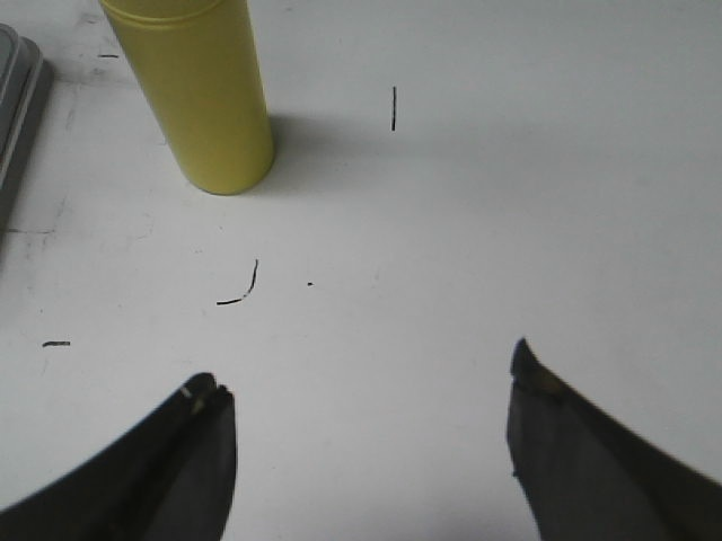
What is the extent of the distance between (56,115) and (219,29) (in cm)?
19.9

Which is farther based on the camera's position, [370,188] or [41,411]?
[370,188]

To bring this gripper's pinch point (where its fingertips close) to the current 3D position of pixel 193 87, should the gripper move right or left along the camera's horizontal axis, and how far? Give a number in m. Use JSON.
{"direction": "left", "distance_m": 0.081}

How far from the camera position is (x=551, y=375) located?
10.6 centimetres

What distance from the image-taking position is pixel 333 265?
0.342 metres

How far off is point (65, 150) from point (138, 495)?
354 mm

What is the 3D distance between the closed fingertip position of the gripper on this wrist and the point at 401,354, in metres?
0.207

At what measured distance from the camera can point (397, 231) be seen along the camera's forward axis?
35.4 cm

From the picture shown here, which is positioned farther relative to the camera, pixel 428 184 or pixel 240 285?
pixel 428 184

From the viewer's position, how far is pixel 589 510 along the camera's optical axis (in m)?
0.079

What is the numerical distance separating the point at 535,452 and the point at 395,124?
316 millimetres

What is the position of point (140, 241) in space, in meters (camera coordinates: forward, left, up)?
(0.345, 0.134, 0.010)

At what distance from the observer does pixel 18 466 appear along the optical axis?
0.954 ft

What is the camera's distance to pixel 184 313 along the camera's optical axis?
0.327 metres

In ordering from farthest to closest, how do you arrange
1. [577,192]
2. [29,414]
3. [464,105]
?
1. [464,105]
2. [577,192]
3. [29,414]

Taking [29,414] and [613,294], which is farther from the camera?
[613,294]

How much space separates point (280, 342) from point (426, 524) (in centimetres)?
12.4

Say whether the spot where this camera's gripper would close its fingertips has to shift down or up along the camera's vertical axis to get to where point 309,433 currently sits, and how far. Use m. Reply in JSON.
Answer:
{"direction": "down", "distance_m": 0.063}

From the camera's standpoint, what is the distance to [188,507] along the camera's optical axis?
0.092 m

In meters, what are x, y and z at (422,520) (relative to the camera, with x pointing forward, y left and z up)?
(0.286, -0.033, -0.134)

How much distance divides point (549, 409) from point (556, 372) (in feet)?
0.801

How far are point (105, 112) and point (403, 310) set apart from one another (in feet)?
0.804

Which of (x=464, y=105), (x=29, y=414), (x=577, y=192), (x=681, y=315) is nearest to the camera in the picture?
(x=29, y=414)

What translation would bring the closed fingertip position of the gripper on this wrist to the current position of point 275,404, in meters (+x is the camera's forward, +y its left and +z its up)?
(0.191, 0.048, -0.049)

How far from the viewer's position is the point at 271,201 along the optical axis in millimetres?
359

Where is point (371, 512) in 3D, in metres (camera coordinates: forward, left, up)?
(0.286, -0.007, -0.131)

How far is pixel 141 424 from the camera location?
0.298 feet
